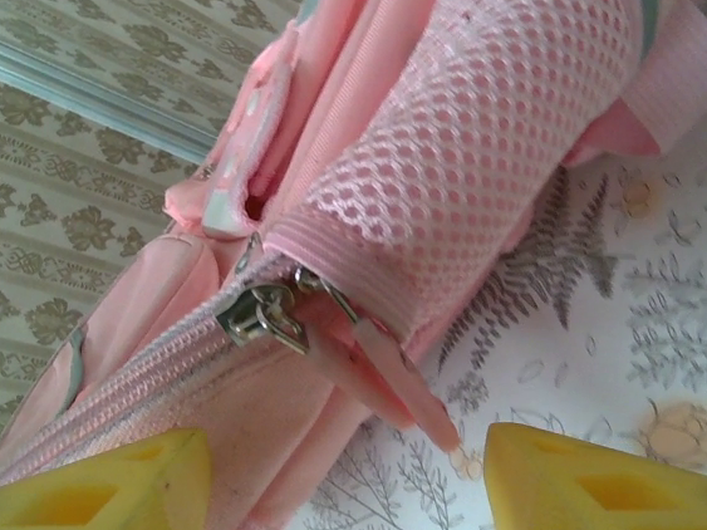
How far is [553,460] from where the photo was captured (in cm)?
7.5

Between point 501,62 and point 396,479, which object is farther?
point 396,479

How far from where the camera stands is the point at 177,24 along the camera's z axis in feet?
1.610

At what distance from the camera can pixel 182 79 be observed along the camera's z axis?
60.7 centimetres

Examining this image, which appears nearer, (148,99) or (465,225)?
(465,225)

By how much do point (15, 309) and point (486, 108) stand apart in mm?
754

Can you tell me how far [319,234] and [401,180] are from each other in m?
0.019

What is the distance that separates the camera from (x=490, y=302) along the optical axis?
22.1cm

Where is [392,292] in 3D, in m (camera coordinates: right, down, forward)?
(0.007, 0.005, 0.094)

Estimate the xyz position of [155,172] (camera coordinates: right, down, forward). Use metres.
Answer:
(-0.311, -0.145, 0.758)

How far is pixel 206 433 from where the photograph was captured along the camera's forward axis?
9.9 centimetres

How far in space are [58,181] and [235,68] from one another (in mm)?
339

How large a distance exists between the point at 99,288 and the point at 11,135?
0.243m

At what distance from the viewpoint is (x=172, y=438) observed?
0.273ft

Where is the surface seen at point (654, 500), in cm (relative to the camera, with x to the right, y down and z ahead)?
(4.2, 3.3, 6.8)

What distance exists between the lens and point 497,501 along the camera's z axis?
0.293 feet

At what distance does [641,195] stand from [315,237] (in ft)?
0.463

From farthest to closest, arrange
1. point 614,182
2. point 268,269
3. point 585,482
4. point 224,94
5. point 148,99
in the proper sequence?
point 148,99
point 224,94
point 614,182
point 268,269
point 585,482

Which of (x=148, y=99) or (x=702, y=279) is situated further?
(x=148, y=99)

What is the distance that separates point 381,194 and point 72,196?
73.8 centimetres

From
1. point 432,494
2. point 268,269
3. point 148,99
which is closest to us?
point 268,269

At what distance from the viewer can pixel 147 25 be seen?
50.8cm

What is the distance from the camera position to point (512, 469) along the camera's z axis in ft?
0.268
